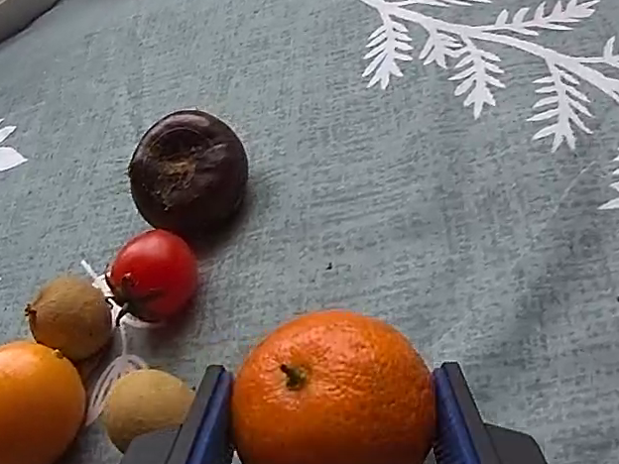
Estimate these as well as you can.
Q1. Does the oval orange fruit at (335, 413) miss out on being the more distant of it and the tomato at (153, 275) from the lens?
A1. Yes

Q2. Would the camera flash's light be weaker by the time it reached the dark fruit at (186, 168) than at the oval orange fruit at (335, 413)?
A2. Yes

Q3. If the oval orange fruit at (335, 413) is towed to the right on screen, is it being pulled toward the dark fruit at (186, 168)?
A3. No

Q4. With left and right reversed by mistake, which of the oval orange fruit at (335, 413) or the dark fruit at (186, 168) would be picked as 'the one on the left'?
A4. The oval orange fruit

